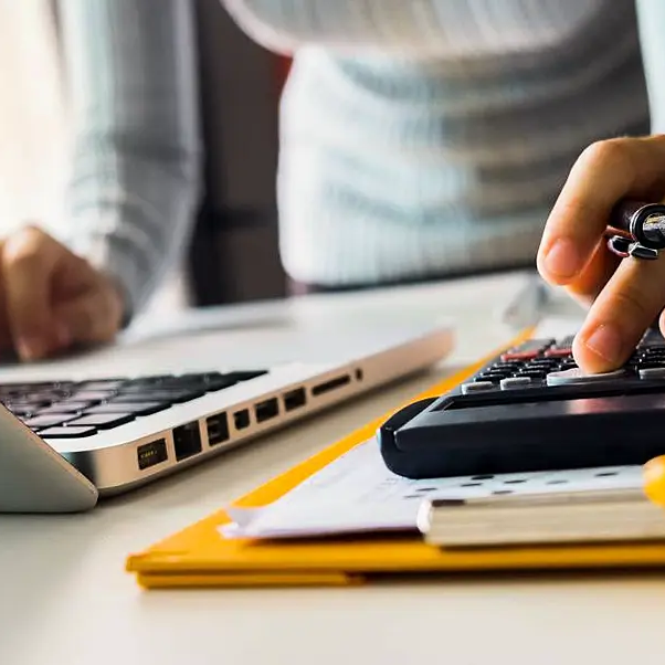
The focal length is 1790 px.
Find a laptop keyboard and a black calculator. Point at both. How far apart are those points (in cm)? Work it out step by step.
Laptop keyboard: pixel (105, 399), depth: about 66.4 cm
Black calculator: pixel (574, 411), depth: about 49.7 cm
Difference in the image plane: about 15.0 cm
Depth difference = 66.4 - 49.7 = 16.7 cm
Total distance = sqrt(difference in the image plane^2 + depth difference^2) = sqrt(15.0^2 + 16.7^2) = 22.4 cm
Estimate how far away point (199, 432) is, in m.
0.613
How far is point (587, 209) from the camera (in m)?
0.599
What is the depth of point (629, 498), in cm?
44.5
